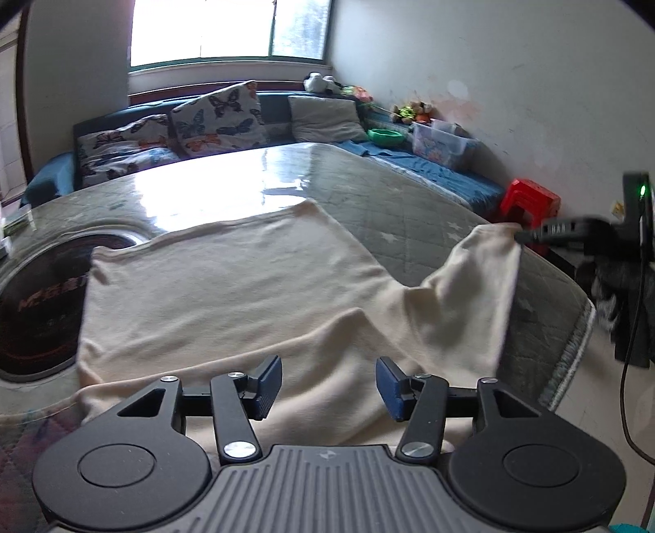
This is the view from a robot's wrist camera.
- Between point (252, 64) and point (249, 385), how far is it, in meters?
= 3.06
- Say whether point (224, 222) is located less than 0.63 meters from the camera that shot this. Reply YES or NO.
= YES.
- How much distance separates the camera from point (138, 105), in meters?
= 1.46
